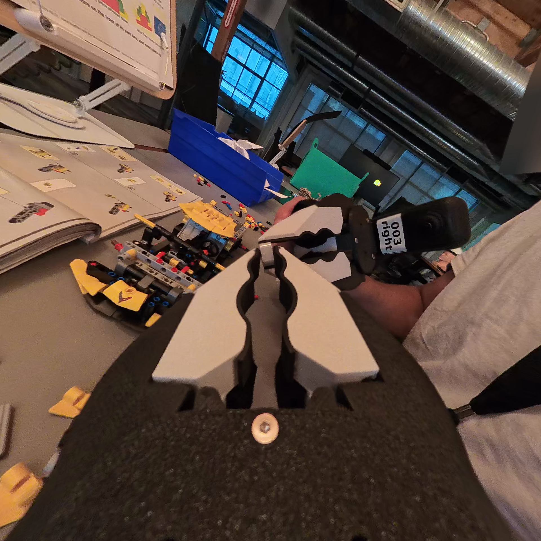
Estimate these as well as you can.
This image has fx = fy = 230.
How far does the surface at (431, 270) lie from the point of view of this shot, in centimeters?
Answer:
316.0
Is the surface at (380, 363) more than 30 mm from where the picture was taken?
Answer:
yes
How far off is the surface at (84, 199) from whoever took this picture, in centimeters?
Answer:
26.2
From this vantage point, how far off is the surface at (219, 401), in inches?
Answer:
2.3
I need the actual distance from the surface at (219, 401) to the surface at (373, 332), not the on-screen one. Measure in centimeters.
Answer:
5.3
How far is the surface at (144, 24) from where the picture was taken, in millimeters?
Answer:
385
